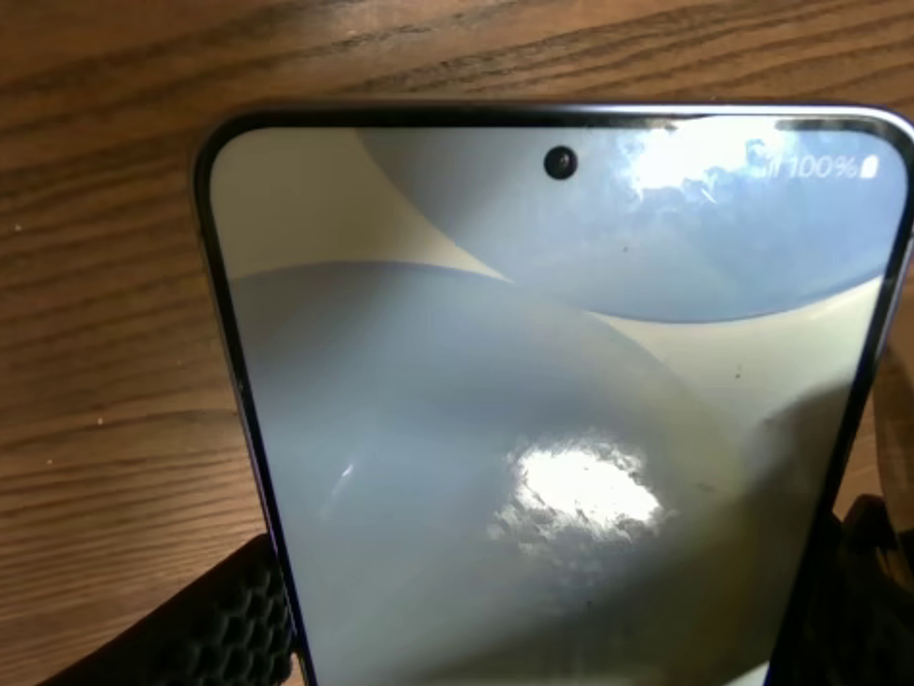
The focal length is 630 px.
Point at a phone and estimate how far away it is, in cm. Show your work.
Position in the image: (556, 386)
Edge pixels: (240, 397), (866, 397)
Size in pixels = 866 - 240 = 626 px
Real size: about 8.0 cm
Depth = focal length * real size / size in pixels = 630 * 8.0 / 626 = 8.1 cm
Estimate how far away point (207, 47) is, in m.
0.148
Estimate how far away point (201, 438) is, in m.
0.194
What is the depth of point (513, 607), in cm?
9.5
